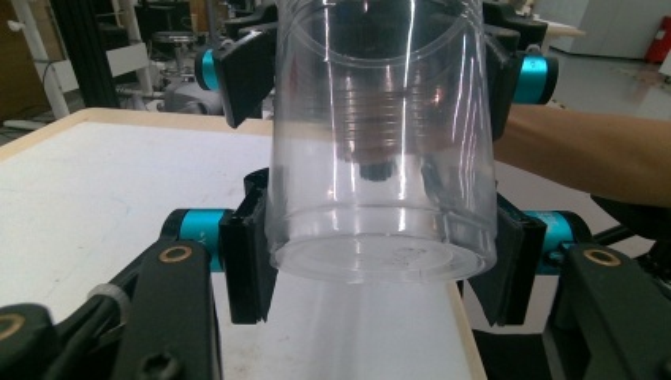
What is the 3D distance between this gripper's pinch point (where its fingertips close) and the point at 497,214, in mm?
41

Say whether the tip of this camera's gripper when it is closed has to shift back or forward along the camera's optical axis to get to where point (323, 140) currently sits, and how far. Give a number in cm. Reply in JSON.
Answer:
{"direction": "back", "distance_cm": 3.5}

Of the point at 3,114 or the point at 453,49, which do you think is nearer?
the point at 453,49

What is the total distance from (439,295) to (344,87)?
241 millimetres

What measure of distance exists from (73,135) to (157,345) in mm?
559

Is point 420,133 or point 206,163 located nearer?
point 420,133

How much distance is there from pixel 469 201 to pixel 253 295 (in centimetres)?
5.6

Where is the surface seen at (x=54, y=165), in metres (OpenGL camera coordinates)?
(-0.336, 0.029, -0.406)

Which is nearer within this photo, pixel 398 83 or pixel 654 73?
pixel 398 83

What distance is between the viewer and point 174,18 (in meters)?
3.41

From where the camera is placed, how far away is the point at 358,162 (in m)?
0.07

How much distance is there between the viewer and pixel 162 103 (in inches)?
85.67

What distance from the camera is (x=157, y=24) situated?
317.9 cm

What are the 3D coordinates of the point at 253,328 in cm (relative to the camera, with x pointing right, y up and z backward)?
(-5.7, -9.6, -23.8)

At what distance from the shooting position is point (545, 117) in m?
0.28

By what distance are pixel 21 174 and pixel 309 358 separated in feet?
1.29

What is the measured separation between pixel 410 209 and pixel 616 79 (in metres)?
5.19

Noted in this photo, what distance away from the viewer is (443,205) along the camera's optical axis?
0.244 ft

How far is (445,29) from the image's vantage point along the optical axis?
0.08 m

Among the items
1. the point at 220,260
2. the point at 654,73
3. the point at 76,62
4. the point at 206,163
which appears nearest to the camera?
the point at 220,260

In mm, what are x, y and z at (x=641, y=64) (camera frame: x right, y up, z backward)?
(3986, 1641, -4448)

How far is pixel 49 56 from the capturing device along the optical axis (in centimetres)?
172.2

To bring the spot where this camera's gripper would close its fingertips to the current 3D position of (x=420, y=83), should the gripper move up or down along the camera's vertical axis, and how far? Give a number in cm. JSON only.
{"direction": "up", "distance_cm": 3.1}

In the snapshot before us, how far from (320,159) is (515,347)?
0.36m

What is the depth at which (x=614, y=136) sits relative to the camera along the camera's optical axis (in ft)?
0.90

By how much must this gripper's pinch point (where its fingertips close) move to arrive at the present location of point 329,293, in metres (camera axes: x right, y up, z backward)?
(-0.014, -0.074, -0.156)

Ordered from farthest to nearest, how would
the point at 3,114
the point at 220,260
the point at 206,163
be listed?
the point at 3,114, the point at 206,163, the point at 220,260
